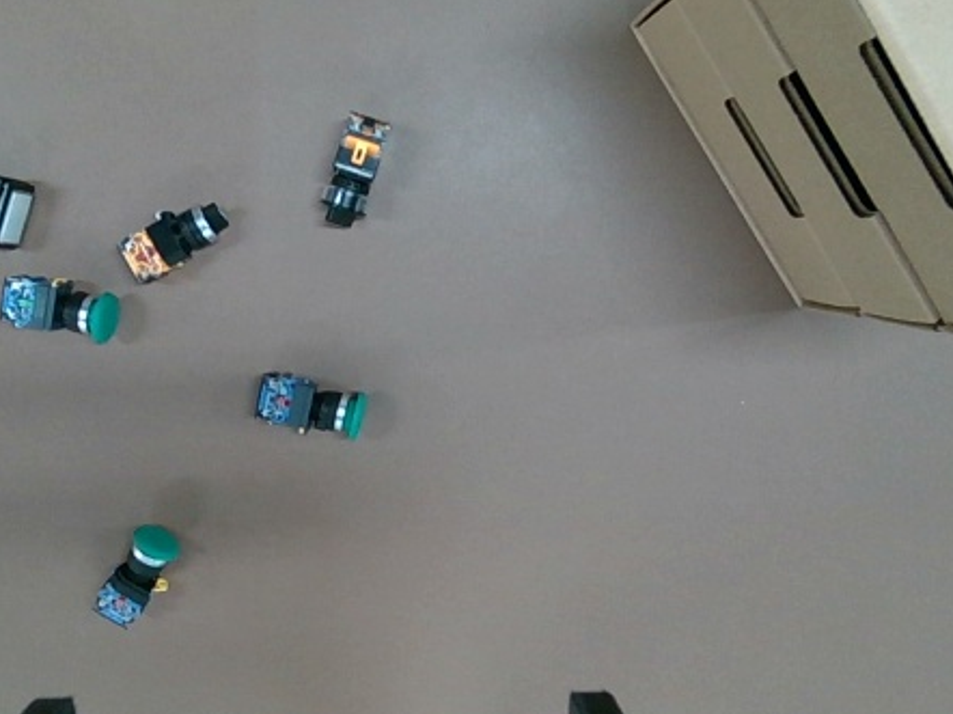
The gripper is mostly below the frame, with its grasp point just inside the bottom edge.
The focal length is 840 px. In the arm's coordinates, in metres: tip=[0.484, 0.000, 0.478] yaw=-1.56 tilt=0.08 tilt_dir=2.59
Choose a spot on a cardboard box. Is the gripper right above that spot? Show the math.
Cardboard box: pixel (893, 102)
Where the gripper would land: (388, 365)
Offset right in the picture ~ 0.235 m
Offset up in the picture ~ 0.150 m
Picture right, in the arm's axes = (cos(yaw), sin(yaw)) = (cos(-1.56), sin(-1.56)) = (0.011, -1.000)
Picture up, in the arm's axes = (-sin(yaw), cos(yaw)) = (1.000, 0.011)
Move = offset right * picture right + offset up * picture up = 0.235 * (0.011, -1.000) + 0.150 * (1.000, 0.011) = (0.153, -0.233) m
Target = tip + move = (0.484, 0.000) + (0.153, -0.233) = (0.637, -0.233) m
Length of the move = sqrt(0.153**2 + (-0.233)**2) = 0.279 m
Lined up (within 0.02 m)? 0.279 >= 0.02, so no
